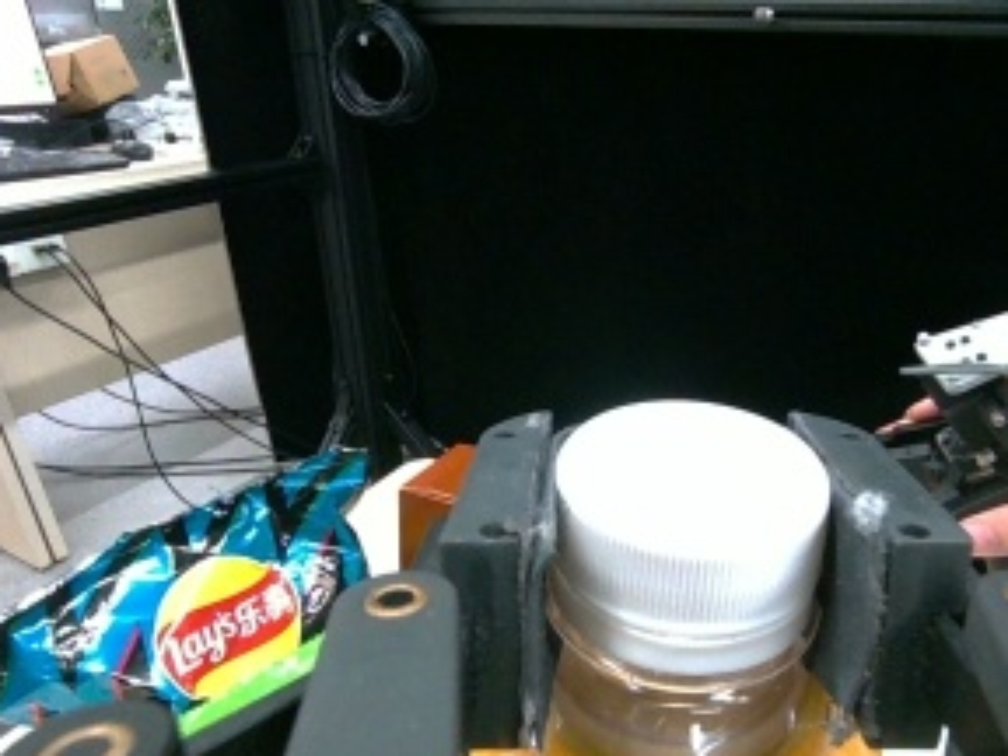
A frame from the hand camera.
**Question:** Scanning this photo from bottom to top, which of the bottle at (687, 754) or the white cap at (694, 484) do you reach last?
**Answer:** The white cap

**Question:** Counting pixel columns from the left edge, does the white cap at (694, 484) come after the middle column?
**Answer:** Yes

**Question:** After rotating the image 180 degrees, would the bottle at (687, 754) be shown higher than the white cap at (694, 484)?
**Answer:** Yes

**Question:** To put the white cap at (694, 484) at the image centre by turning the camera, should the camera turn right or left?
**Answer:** Right

